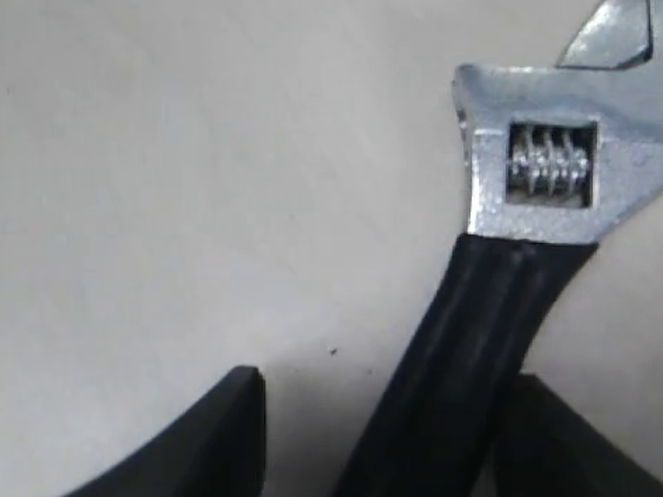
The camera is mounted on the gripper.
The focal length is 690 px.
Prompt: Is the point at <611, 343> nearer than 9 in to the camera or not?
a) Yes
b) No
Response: a)

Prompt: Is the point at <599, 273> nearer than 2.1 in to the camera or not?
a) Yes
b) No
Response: b)

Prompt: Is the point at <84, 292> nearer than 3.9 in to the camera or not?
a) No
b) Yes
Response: a)

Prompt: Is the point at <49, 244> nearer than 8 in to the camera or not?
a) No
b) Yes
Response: b)

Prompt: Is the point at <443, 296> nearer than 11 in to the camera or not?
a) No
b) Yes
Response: b)

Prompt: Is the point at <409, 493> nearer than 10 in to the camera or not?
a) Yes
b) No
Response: a)

